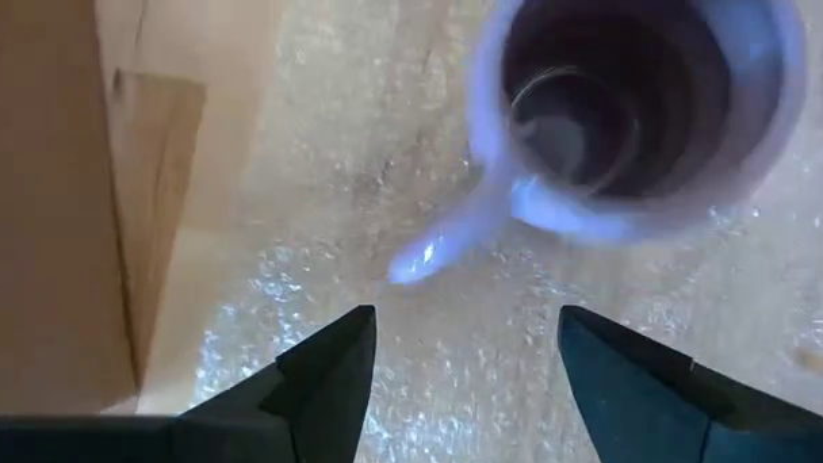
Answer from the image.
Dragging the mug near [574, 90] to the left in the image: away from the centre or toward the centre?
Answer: toward the centre
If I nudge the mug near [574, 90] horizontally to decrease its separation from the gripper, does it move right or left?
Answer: left
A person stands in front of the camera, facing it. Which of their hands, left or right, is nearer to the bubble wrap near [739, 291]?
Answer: left
